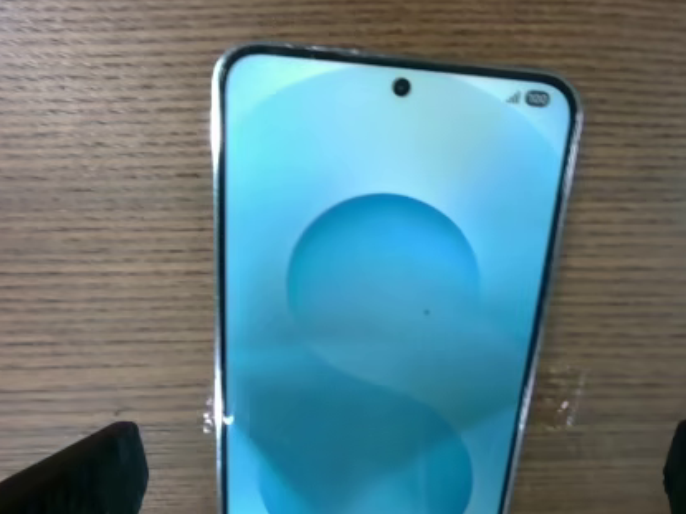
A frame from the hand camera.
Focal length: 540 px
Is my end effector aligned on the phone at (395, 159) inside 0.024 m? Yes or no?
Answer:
No
